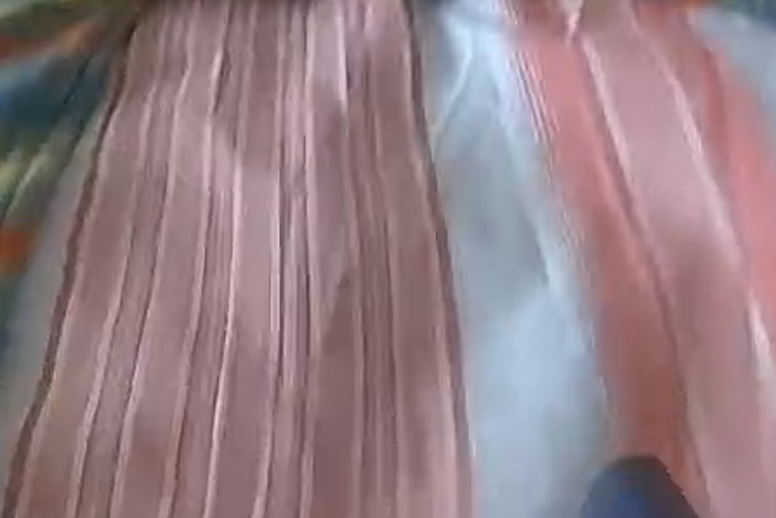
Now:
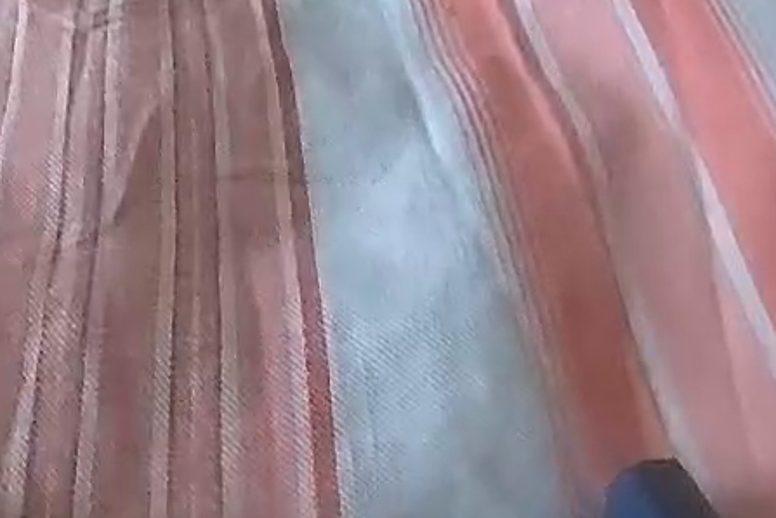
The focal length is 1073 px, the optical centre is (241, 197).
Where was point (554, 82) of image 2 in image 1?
[646, 234]
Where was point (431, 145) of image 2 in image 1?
[550, 288]
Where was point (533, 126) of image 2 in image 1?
[628, 271]
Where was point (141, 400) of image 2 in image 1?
[344, 488]
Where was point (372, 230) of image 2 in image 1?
[505, 356]
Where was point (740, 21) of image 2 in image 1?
out of view
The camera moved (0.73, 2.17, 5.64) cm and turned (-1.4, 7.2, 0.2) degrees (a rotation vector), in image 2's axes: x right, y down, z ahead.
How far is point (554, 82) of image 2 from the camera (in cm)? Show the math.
Same point in image 1: (646, 234)
Lens distortion: too large to triangulate
Estimated depth ≈ 16.5 cm
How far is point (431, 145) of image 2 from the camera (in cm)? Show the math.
Same point in image 1: (550, 288)
Lens distortion: too large to triangulate
Estimated depth ≈ 15.8 cm
